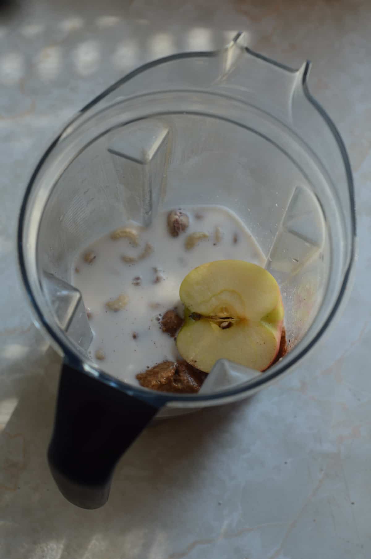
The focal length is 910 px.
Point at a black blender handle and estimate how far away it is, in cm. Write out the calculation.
Position in the image: (92, 434)
Endpoints: (75, 503), (104, 383)
Size in the image = sqrt((104 - 75)^2 + (503 - 383)^2) = 123 px
True size ≈ 5.9 cm
Depth = focal length * true size / size in the image = 910 * 5.9 / 123 = 43.7 cm
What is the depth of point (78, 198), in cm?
54.3
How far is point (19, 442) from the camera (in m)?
0.549
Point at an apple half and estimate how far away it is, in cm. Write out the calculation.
Position in the image: (230, 316)
Endpoints: (228, 358), (233, 260)
Size in the image = sqrt((233 - 228)^2 + (358 - 260)^2) = 98 px
True size ≈ 5.7 cm
Depth = focal length * true size / size in the image = 910 * 5.7 / 98 = 52.9 cm
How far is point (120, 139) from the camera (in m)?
0.536
